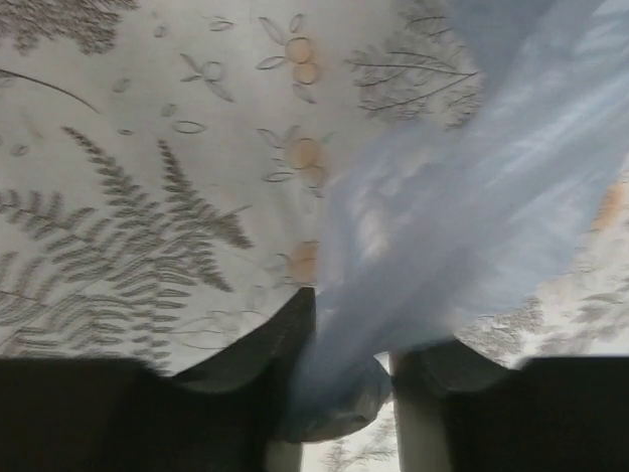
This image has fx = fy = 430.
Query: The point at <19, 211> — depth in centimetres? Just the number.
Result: 14.9
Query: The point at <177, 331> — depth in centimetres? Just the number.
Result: 17.1
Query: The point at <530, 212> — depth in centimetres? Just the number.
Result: 19.8
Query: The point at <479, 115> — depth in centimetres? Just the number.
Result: 17.9
